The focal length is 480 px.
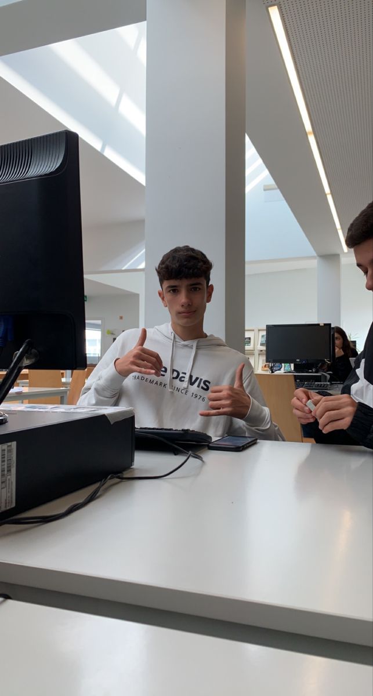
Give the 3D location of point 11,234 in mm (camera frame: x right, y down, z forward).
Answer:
(-270, -175, 739)

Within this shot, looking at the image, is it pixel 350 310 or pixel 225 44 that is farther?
pixel 350 310

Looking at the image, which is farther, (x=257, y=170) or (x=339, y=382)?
(x=257, y=170)

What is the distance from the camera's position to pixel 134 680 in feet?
1.09

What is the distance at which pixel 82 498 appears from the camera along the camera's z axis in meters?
0.67

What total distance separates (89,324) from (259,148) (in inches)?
325

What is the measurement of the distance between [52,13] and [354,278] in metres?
8.45

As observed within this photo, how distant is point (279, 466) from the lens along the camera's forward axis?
875mm

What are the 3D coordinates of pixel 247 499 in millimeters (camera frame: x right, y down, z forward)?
(85, 208, 660)

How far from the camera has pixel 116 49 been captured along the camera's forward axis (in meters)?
4.38

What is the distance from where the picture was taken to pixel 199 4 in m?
2.19

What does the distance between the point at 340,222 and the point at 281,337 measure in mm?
3594

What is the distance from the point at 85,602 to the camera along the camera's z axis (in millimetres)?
438

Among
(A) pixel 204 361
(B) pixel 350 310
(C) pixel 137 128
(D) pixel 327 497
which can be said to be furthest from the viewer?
(B) pixel 350 310

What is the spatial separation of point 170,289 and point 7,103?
139 inches

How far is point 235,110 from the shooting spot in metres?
2.27

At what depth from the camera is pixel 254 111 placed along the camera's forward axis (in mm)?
3867

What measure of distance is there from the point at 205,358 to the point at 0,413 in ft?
3.10

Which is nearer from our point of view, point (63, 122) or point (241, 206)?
point (241, 206)

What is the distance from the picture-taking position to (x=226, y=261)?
212cm

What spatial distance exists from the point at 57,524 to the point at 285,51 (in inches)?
135

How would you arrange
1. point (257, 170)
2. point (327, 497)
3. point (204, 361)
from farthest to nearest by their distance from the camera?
point (257, 170) > point (204, 361) > point (327, 497)

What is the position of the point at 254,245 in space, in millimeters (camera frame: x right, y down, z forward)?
(1118, -1681, 7840)
